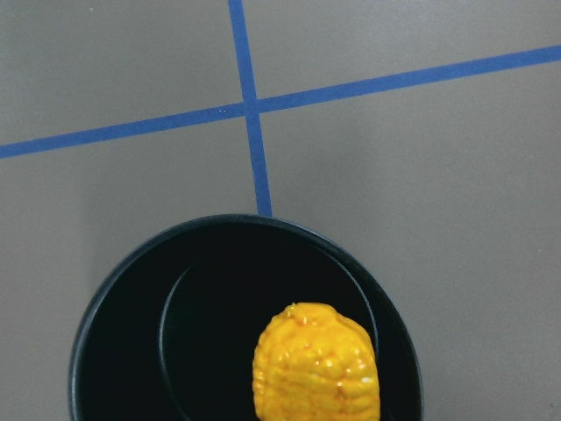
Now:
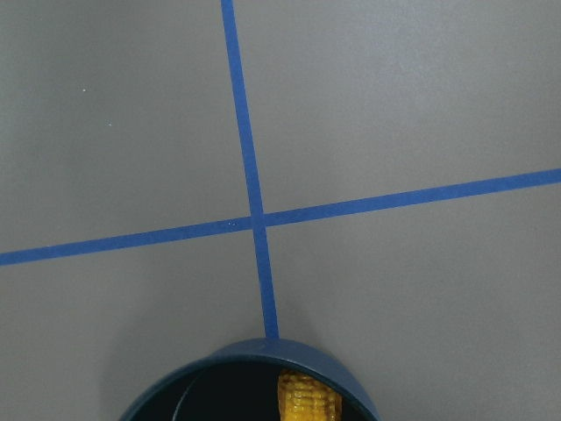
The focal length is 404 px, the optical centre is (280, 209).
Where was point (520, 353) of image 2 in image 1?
[528, 238]
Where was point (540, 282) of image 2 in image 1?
[552, 164]
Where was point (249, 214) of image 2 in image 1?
[241, 100]
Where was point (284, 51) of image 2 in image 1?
out of view
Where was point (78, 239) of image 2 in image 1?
[61, 132]
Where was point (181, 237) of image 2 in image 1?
[169, 126]
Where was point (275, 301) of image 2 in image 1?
[270, 190]
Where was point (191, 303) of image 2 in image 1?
[181, 195]
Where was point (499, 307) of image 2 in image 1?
[507, 191]
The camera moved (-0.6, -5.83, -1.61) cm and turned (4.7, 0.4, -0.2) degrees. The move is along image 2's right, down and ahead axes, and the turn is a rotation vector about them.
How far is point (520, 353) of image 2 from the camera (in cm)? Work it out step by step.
Match in image 1: (528, 238)
Lens distortion: small
With the camera's turn undone = (528, 238) rotated by (-4.7, -0.4, 0.2) degrees = (526, 272)
Parallax in y = 272 - 353 = -81 px
Pixels from centre = 272 - 209 = 63 px
Depth = (focal length × move down - pixels from centre × move ahead) / parallax = (404 × (-5.83) - 63 × (-1.61)) / (-81) = (-2355.32 - (-101.43)) / (-81) = -2253.89 / (-81) = 27.8 cm
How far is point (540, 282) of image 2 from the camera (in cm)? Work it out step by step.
Match in image 1: (552, 164)
Lens distortion: small
With the camera's turn undone = (552, 164) rotated by (-4.7, -0.4, 0.2) degrees = (547, 198)
Parallax in y = 198 - 282 = -84 px
Pixels from centre = 198 - 209 = -11 px
Depth = (focal length × move down - pixels from centre × move ahead) / parallax = (404 × (-5.83) - (-11) × (-1.61)) / (-84) = (-2355.32 - 17.71) / (-84) = -2373.03 / (-84) = 28.3 cm
